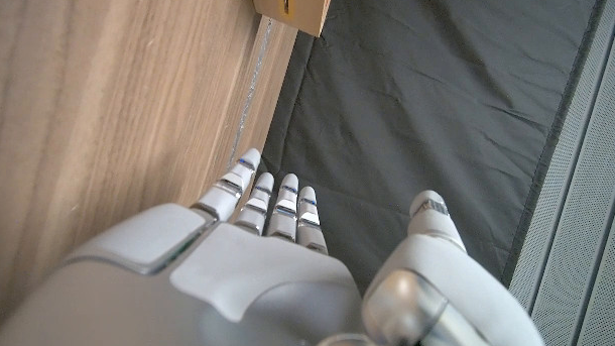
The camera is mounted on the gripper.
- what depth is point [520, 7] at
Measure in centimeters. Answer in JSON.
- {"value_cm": 67.3}
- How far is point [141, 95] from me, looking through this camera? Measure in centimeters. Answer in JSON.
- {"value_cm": 15.2}
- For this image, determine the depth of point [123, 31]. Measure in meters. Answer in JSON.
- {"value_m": 0.127}
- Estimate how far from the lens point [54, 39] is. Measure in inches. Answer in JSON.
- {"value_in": 3.8}
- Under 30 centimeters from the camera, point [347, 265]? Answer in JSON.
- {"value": false}
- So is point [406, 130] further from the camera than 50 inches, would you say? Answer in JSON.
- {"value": false}
